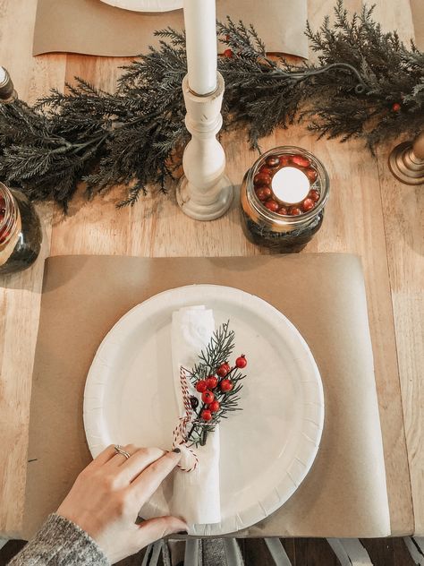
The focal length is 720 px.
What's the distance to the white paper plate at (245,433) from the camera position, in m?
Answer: about 0.770 meters
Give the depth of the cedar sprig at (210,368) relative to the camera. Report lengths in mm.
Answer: about 748 millimeters
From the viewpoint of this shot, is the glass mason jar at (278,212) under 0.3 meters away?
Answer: no
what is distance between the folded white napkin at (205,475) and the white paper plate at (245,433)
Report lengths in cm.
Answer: about 7.1 centimeters
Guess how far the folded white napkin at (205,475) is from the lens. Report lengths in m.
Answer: about 0.722 meters
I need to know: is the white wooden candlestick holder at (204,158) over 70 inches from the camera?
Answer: no
